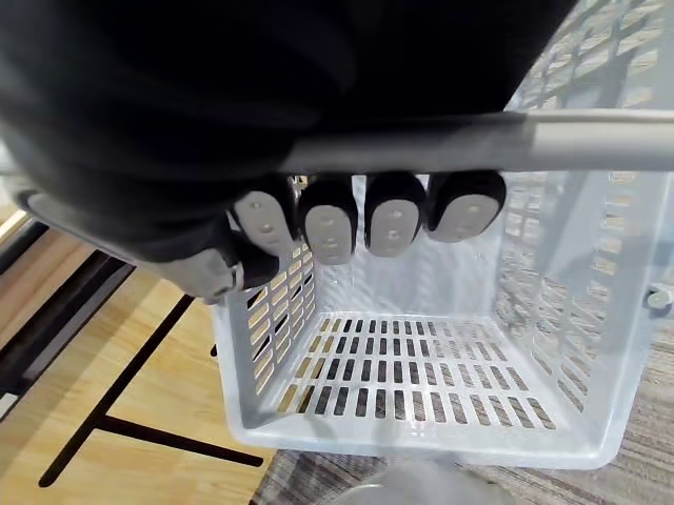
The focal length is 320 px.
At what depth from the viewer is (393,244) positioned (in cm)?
9.0

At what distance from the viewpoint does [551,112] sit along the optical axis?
0.069 meters

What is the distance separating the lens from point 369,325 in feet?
1.201

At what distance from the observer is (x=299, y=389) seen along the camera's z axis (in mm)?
274

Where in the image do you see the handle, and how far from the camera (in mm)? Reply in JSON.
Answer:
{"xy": [600, 153], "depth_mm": 68}

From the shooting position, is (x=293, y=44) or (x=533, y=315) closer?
(x=293, y=44)

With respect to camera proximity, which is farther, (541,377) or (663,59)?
(541,377)

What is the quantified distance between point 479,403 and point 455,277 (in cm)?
14.6

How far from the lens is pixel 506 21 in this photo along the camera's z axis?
0.053 m

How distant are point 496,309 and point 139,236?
363 mm

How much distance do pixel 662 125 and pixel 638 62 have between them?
0.415 feet

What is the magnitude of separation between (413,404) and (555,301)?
0.133 meters

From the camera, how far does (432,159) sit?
2.87 inches

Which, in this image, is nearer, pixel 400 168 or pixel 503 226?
pixel 400 168

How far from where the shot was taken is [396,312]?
38.9 cm

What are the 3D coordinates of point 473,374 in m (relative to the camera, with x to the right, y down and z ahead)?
(0.128, 0.096, 0.281)

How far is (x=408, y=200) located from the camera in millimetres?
75

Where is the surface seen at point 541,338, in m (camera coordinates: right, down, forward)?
(0.174, 0.060, 0.260)
